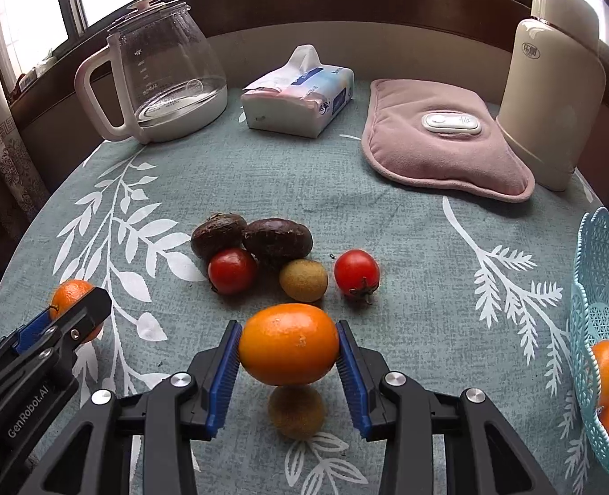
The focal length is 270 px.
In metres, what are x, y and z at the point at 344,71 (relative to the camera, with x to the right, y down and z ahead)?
(0.053, -0.221, 0.291)

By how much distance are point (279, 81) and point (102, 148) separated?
0.291 meters

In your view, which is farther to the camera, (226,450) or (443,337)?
(443,337)

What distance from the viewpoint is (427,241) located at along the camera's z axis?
0.179 m

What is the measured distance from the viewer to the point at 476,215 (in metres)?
0.186

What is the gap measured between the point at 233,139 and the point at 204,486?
30.9 centimetres

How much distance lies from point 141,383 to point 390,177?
23.4 centimetres

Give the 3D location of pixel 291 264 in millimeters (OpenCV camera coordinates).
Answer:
(-7, 10, 154)

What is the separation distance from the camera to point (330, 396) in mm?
125

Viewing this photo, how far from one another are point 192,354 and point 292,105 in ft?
0.786

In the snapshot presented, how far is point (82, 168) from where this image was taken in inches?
11.27

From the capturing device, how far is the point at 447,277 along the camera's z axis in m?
0.160

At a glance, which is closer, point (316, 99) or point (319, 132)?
point (316, 99)

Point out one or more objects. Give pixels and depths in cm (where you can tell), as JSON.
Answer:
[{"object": "glass kettle", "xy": [164, 79]}, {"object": "light blue lattice basket", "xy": [601, 280]}, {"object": "brownish round fruit", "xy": [298, 413], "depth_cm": 10.4}, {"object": "yellow-green fruit", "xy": [303, 280], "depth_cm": 14.8}, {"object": "tissue pack", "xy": [298, 97], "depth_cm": 24.4}, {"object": "cream flask", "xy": [556, 79]}]

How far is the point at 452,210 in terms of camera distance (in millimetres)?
191

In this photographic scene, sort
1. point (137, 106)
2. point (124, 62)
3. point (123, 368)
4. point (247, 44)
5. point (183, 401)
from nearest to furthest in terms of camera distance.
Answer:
1. point (183, 401)
2. point (123, 368)
3. point (124, 62)
4. point (137, 106)
5. point (247, 44)

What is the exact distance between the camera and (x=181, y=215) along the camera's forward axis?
21.3cm

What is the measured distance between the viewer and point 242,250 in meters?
0.164
